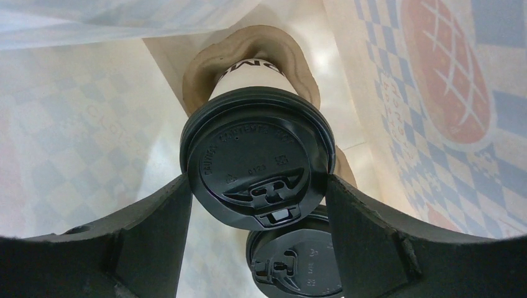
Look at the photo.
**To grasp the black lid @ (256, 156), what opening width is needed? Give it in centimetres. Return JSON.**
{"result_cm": 8.3}

